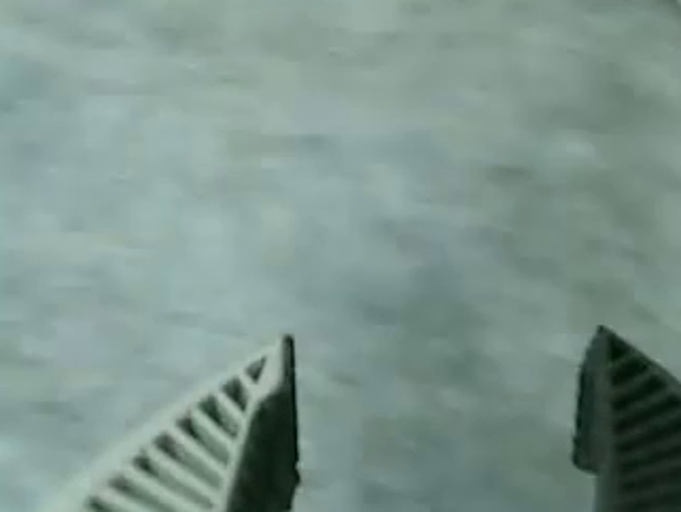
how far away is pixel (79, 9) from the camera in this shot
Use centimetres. Looks like 19.9 centimetres.
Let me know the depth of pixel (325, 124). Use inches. Depth: 7.9 inches.
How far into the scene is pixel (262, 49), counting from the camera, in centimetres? It's about 20.2 centimetres away.
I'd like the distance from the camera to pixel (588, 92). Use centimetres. 20.9 centimetres.
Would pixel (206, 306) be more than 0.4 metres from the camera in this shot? No.
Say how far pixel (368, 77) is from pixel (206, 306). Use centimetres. Roughly 5.9 centimetres in a straight line.
